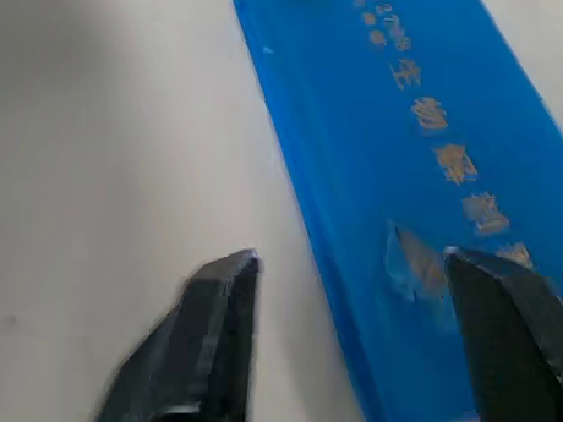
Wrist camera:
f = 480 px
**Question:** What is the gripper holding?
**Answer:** Nothing; its fingers are open.

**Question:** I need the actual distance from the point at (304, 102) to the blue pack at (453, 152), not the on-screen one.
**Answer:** 5 centimetres

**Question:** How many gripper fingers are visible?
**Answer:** Two fingers.

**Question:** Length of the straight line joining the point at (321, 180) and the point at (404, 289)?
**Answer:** 4 centimetres

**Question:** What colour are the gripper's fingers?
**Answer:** The gripper's fingers are black.

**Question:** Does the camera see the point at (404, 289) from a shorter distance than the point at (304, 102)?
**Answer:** Yes

